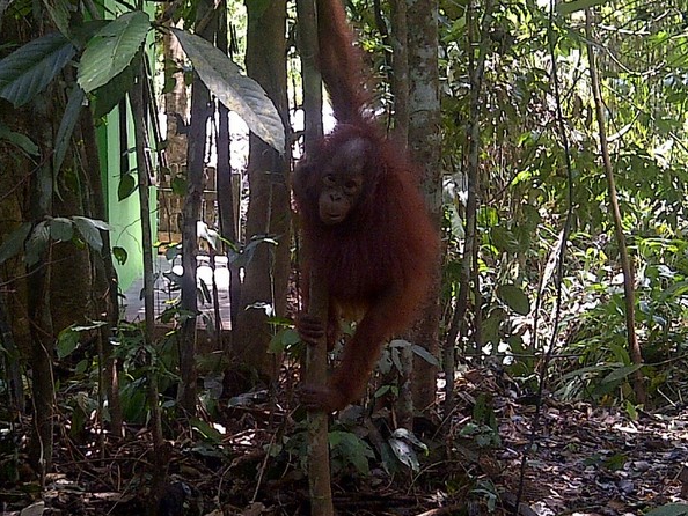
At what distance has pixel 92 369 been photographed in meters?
3.49

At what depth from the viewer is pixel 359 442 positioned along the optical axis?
3013 millimetres

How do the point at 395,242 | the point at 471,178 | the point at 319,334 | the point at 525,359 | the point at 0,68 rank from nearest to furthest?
1. the point at 0,68
2. the point at 319,334
3. the point at 395,242
4. the point at 471,178
5. the point at 525,359

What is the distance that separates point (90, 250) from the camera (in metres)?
3.33

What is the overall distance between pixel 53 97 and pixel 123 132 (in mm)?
790

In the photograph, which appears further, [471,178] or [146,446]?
[471,178]

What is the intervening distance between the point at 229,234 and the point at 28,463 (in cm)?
147

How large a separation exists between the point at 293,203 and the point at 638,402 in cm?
292

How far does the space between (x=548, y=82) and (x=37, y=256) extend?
3.48 meters

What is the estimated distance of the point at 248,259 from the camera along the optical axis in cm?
306

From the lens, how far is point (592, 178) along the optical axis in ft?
16.4

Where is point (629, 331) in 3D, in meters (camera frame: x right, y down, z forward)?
(1.66, 0.43, 5.17)

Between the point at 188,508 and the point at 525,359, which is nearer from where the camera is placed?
the point at 188,508

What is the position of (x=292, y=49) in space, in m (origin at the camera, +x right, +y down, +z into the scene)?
(-0.27, -1.09, 4.56)

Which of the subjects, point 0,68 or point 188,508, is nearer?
point 0,68

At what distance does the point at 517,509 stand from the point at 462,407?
1724 millimetres

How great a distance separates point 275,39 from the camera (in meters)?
3.57

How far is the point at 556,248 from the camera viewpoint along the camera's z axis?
20.8 feet

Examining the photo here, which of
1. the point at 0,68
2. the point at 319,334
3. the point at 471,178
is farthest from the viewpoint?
the point at 471,178

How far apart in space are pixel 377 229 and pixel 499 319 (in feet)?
7.08

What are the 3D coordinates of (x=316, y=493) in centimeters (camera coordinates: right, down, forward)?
(-6, 51, 189)

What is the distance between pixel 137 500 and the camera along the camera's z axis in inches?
112

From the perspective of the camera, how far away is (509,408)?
4711mm
